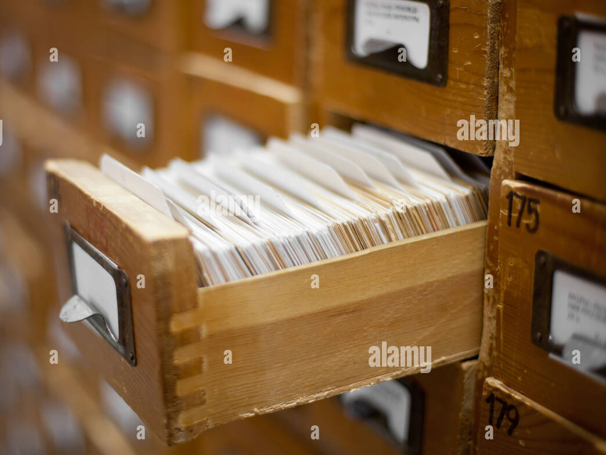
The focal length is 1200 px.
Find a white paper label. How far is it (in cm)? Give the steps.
Pixel: (96, 285)
Edge pixels: (74, 242), (118, 338)
Apparent size = √((118 - 74)² + (338 - 242)²) = 106 px
Physical size ≈ 5.0 cm
Distance = focal length × physical size / apparent size = 1200 × 5.0 / 106 = 56.6 cm
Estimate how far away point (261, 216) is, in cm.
56.2
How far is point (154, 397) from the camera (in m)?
0.53
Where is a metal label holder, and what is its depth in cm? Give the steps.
Pixel: (93, 313)
Edge pixels: (67, 222), (131, 365)
Apparent size = √((131 - 67)² + (365 - 222)²) = 157 px
Physical size ≈ 7.2 cm
Distance = focal length × physical size / apparent size = 1200 × 7.2 / 157 = 55.0 cm
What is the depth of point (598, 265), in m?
0.52
